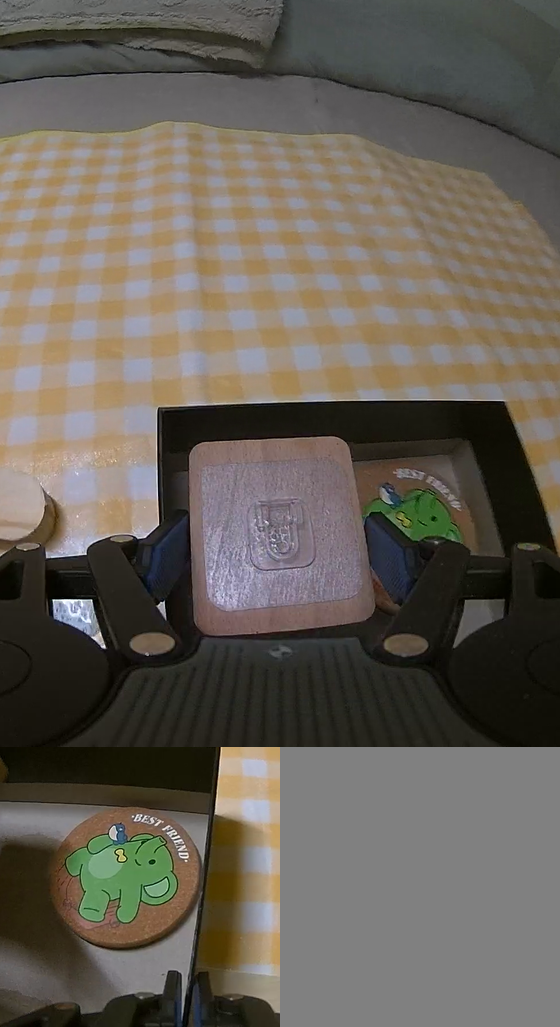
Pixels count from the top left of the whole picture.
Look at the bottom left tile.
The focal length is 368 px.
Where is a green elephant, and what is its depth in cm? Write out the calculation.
Pixel: (129, 877)
Edges: (82, 888), (172, 862)
Size in pixels = √((172 − 82)² + (888 − 862)²) = 94 px
Real size ≈ 6.0 cm
Distance from the camera = focal length × real size ÷ size in pixels = 368 × 6.0 ÷ 94 = 23.5 cm
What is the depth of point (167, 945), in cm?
21.8
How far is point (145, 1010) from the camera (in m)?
0.09
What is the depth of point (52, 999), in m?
0.21
